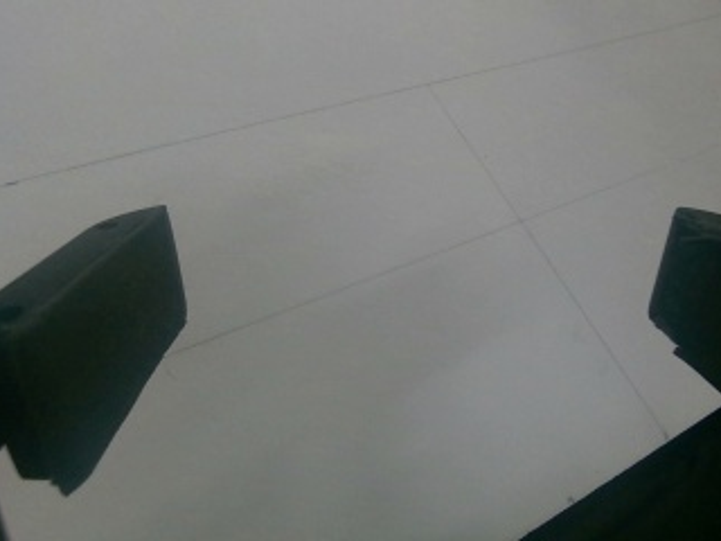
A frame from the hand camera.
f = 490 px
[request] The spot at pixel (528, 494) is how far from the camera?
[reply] About 0.169 meters.
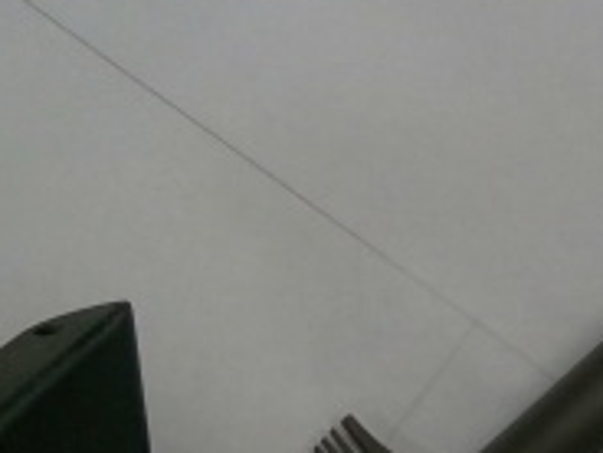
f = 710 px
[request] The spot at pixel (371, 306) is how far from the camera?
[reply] About 0.176 meters.
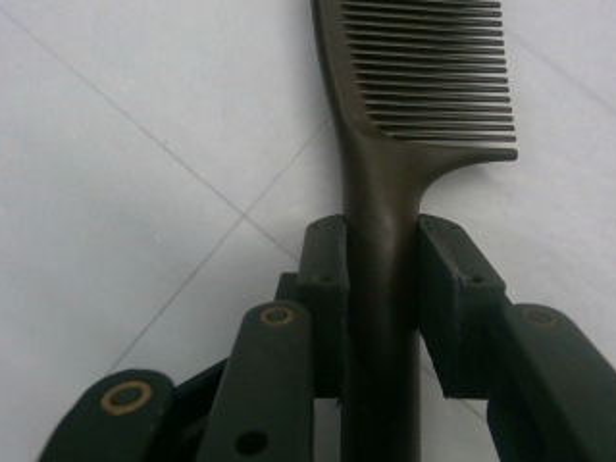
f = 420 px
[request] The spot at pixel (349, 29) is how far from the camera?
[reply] About 0.092 meters.
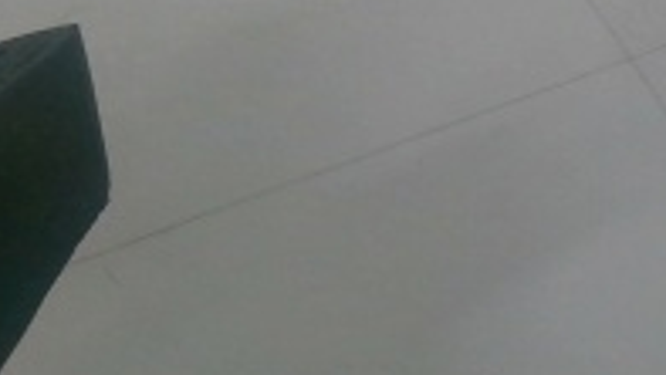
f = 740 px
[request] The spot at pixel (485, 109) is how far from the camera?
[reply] About 0.209 meters.
